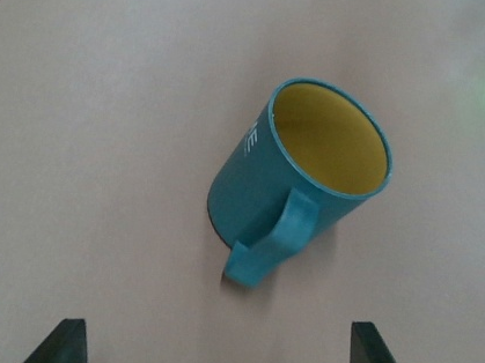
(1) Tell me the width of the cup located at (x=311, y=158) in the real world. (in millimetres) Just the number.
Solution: 70
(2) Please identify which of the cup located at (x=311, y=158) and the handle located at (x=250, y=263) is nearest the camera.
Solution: handle
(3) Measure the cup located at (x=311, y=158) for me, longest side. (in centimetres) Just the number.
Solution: 11.9
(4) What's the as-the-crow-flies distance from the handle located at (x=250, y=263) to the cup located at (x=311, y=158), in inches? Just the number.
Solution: 3.7
